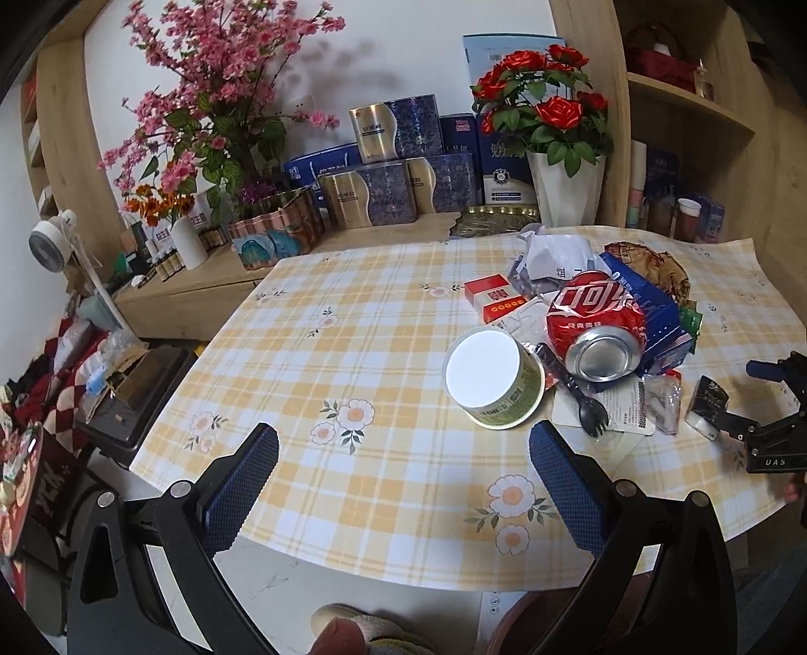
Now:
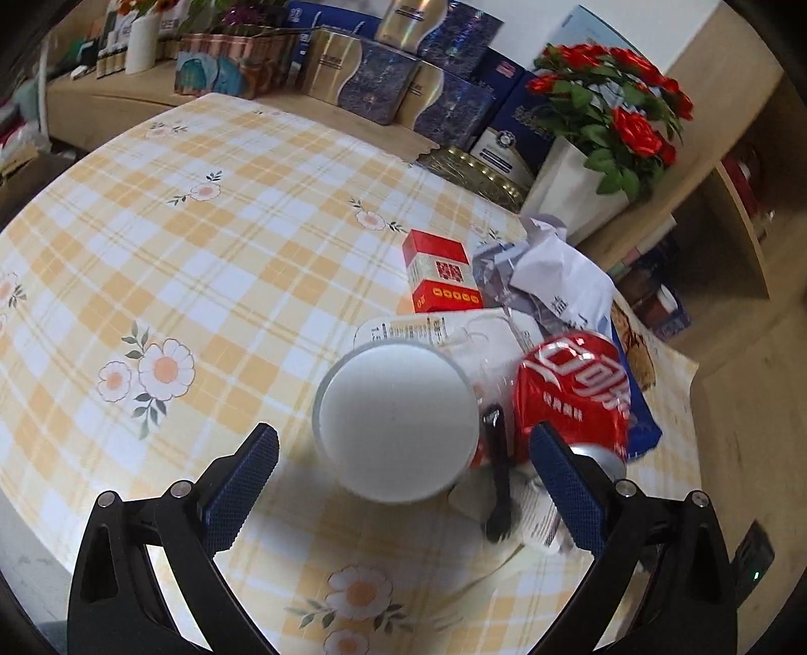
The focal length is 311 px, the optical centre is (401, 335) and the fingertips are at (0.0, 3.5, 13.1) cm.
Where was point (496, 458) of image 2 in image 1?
[561, 376]
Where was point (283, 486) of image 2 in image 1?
[445, 444]
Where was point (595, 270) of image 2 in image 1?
[566, 239]
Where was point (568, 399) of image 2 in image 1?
[587, 319]
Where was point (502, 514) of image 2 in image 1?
[588, 414]
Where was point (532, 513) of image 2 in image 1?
[617, 407]
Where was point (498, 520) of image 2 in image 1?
[587, 418]
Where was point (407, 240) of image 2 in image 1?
[465, 291]
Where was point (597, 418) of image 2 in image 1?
[613, 320]
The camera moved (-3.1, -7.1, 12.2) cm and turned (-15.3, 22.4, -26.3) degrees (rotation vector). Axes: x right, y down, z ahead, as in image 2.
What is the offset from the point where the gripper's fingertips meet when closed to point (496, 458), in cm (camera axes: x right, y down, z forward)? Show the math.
Match in image 1: (561, 376)
Lens distortion: significant, but it mostly cancels in the depth
Corrected for the turn = (561, 376) rotated by (15.3, -22.4, 26.3) degrees = (417, 328)
Shift in y = 328 - 458 = -130 px
Pixels from centre = 328 - 335 = -7 px
Depth = (focal length × move down - pixels from centre × move ahead) / shift = (311 × (-7.1) - (-7) × 12.2) / (-130) = (-2208.1 - (-85.4)) / (-130) = -2122.7 / (-130) = 16.3 cm
Right of the camera ≈ 5.4 cm
Down from the camera ≈ 7.1 cm
Offset = (right, down, depth) - fingertips = (5.4, 7.1, 16.3) - (0.0, 3.5, 13.1) = (5.4, 3.6, 3.2) cm
Between the fingers? no
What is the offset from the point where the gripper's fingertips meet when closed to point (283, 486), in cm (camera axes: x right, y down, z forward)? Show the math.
Match in image 1: (445, 444)
Lens distortion: too large to triangulate
Estimated depth ≈ 14.5 cm
Right of the camera ≈ -6.4 cm
Down from the camera ≈ 8.2 cm
Offset = (right, down, depth) - fingertips = (-6.4, 8.2, 14.5) - (0.0, 3.5, 13.1) = (-6.4, 4.7, 1.4) cm
Between the fingers? no
